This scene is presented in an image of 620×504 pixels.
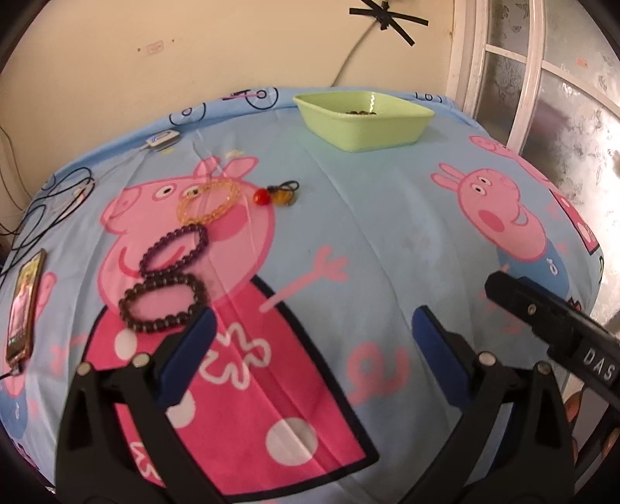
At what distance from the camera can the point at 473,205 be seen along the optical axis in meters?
0.21

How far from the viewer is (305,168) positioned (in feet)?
0.83

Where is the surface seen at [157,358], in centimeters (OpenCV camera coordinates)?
(-5.4, 4.0, 6.4)

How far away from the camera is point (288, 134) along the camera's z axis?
1.075 ft

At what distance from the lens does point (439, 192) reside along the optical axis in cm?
22.4

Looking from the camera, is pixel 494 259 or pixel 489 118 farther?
pixel 489 118

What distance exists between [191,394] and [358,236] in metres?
0.16

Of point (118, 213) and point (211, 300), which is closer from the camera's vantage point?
point (211, 300)

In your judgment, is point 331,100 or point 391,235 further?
point 331,100

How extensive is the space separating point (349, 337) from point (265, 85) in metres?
0.51

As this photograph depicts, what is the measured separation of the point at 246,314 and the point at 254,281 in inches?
0.95

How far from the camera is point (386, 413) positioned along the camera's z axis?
97 mm

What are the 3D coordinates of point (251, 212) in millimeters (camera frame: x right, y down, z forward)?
(-53, -29, 202)

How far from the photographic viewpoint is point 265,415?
0.322ft

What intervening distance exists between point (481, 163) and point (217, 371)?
400 mm

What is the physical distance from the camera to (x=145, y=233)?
0.19 meters

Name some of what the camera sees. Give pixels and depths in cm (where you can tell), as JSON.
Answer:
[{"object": "amber bead bracelet", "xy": [209, 200]}, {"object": "red-and-amber charm", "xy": [277, 194], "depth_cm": 20.7}, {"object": "dark brown bead bracelet", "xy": [163, 301]}, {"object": "phone", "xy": [23, 304]}, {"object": "purple bead bracelet", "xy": [174, 250]}, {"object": "blue cartoon-pig cloth", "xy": [380, 217], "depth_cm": 19.6}]

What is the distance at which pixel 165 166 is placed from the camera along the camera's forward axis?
28.3 centimetres
